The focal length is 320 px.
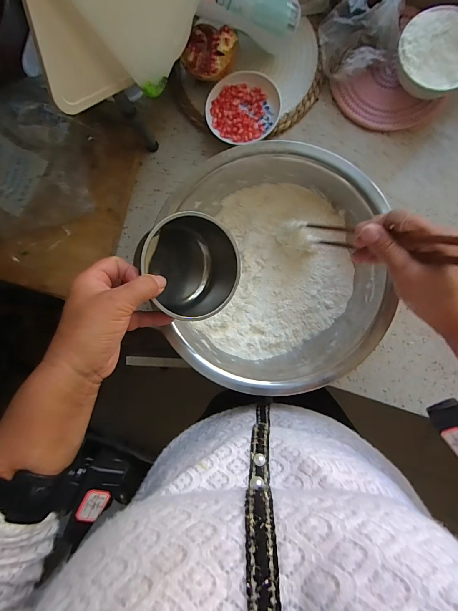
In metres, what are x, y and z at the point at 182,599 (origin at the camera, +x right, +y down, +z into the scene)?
(-0.021, 0.134, 0.145)

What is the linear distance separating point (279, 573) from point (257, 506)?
3.3 centimetres

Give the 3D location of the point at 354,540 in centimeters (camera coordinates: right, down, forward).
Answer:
(6.4, 12.1, 16.4)

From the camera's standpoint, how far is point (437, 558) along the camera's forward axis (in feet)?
0.52

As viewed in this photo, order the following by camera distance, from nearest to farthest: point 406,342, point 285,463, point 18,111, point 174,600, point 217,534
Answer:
point 174,600 → point 217,534 → point 285,463 → point 18,111 → point 406,342

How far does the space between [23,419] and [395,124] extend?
1.979 ft

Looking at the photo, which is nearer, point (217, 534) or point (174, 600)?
point (174, 600)

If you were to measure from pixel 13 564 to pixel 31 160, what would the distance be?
420 mm

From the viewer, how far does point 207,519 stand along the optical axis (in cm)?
18.2

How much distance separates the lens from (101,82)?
0.34m

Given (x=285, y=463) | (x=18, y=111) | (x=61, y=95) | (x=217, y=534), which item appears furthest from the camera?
(x=18, y=111)

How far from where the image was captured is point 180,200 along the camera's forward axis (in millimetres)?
410

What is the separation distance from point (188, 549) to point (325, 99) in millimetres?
589

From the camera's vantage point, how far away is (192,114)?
0.51 metres

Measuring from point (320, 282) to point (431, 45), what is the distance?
0.35m

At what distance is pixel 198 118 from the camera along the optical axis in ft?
1.66

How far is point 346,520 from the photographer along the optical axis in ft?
0.57

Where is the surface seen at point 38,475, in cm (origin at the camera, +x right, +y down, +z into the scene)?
(-14.5, 13.0, 24.2)

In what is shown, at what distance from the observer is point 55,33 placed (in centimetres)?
27.2

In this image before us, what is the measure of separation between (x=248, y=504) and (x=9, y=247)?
0.50 meters

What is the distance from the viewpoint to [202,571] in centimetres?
15.5

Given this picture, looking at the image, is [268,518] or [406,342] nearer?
[268,518]

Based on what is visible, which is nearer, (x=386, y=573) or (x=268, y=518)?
(x=386, y=573)
